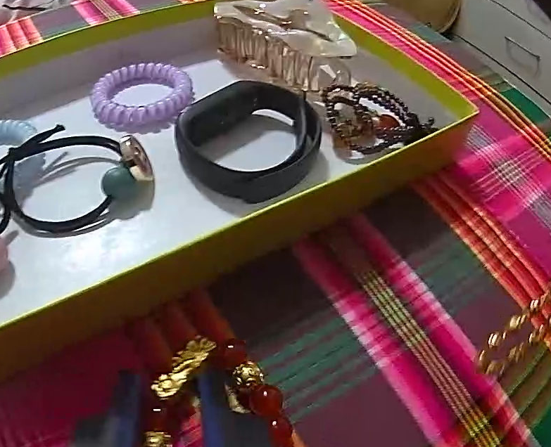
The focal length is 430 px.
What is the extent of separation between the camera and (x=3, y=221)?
138mm

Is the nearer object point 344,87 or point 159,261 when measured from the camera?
point 159,261

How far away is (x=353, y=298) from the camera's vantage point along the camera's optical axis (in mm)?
153

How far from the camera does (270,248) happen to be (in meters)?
0.15

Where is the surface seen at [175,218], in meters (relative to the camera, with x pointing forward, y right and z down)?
(0.160, -0.037, -0.002)

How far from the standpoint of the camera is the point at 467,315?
157 mm

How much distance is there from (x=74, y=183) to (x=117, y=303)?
0.07m

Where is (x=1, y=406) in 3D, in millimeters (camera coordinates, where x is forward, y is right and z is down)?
(104, -82, 56)

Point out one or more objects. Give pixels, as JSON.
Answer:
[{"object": "purple coil tie", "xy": [141, 98]}, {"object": "red bead bracelet", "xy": [267, 404]}, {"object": "black band", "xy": [249, 144]}, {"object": "dark bead bracelet", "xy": [372, 119]}]

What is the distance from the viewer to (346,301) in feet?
0.50

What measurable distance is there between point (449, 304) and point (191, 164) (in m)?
0.12

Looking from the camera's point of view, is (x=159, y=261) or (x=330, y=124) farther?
(x=330, y=124)

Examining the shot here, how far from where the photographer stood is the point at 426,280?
165mm

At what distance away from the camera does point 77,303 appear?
0.337 feet

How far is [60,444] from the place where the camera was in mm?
102

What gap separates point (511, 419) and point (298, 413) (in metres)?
0.08

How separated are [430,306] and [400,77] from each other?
0.427 feet

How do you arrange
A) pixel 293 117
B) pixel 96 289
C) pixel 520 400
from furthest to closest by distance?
pixel 293 117
pixel 520 400
pixel 96 289
